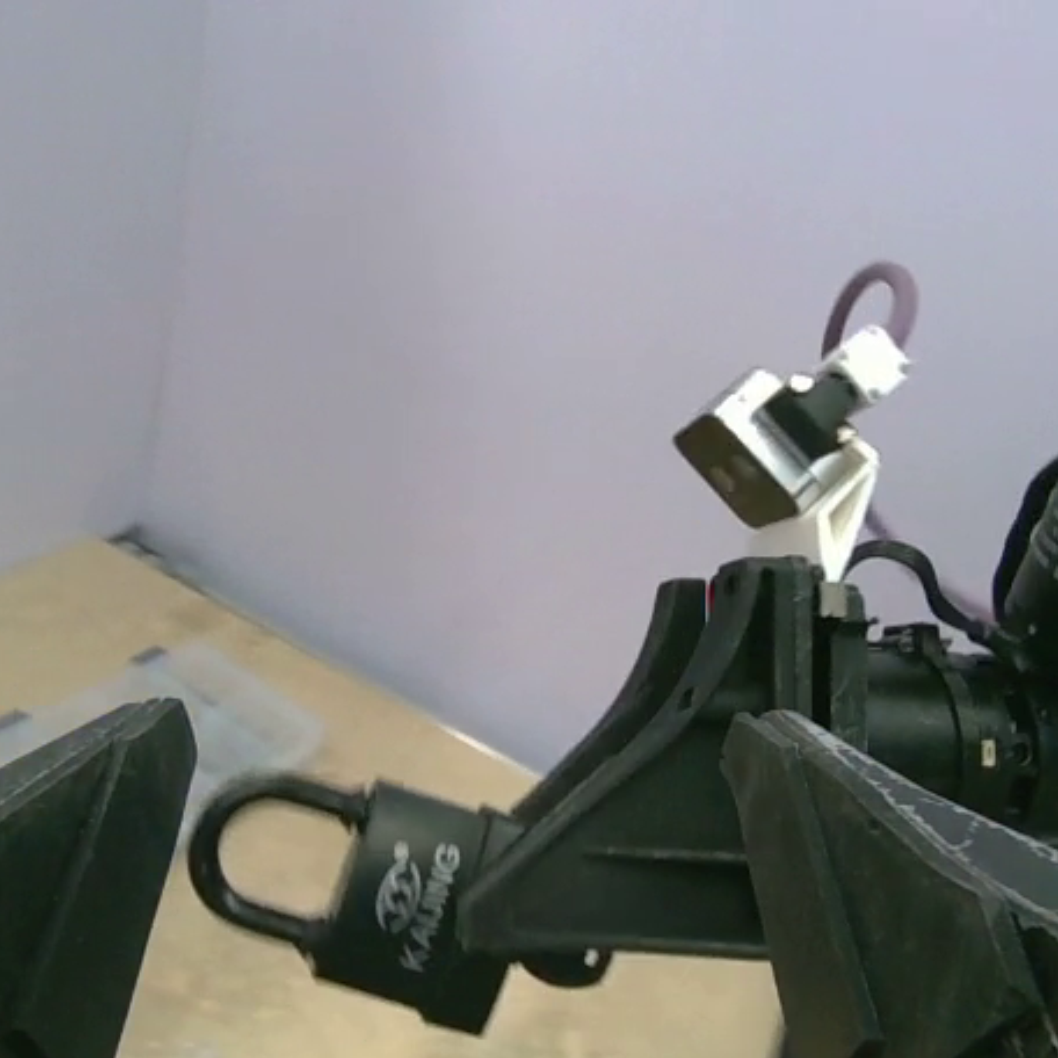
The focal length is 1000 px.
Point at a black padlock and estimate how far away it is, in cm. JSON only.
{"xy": [383, 950], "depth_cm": 25.3}
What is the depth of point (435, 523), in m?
0.834
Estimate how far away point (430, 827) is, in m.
0.261
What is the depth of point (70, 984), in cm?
10.8
